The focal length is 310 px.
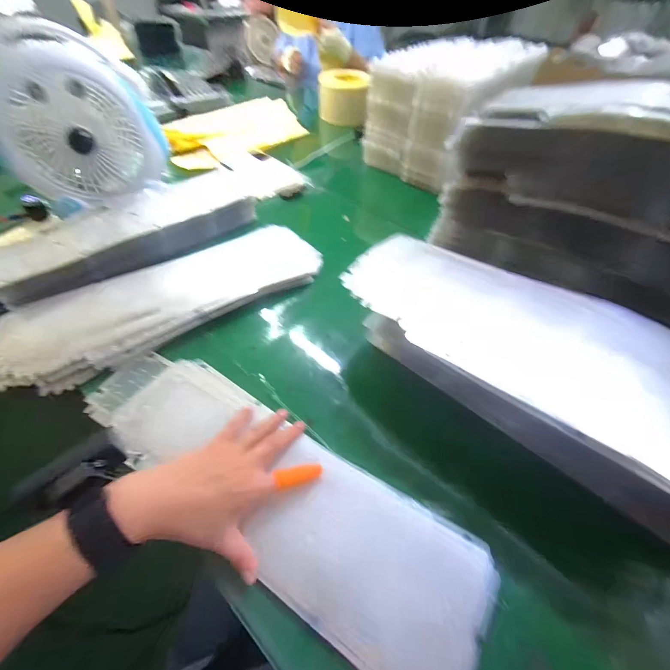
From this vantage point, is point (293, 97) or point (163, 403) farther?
point (293, 97)

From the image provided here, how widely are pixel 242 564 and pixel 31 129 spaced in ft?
2.631

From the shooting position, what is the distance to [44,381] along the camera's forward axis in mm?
390

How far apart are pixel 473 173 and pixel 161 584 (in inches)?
25.76

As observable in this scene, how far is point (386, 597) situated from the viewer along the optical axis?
0.900 feet

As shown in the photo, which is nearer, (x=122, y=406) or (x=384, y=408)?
(x=122, y=406)

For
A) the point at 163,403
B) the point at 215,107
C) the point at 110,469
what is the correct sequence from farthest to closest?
the point at 215,107
the point at 163,403
the point at 110,469

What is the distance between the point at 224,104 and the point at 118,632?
1.374m

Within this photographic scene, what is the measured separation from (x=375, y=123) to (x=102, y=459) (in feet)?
2.734

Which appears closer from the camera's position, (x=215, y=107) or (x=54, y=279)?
(x=54, y=279)

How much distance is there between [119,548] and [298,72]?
1.593m

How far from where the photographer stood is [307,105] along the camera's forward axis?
143.5 cm

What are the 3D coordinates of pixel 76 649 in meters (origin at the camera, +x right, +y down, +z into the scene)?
(-0.268, 0.326, 0.318)

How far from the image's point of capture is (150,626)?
14.52 inches

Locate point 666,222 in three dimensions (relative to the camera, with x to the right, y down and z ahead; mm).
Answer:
(319, -108, 294)

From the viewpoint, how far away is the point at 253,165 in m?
0.801

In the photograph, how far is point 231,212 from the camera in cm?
61.0

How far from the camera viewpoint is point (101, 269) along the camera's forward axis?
0.503 meters

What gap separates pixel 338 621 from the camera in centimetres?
26.5

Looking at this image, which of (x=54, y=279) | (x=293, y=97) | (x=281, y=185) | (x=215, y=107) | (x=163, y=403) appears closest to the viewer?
(x=163, y=403)

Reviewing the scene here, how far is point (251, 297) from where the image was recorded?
491mm

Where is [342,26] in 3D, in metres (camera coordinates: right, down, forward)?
(0.027, -1.116, 1.108)

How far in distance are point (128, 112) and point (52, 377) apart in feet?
1.642
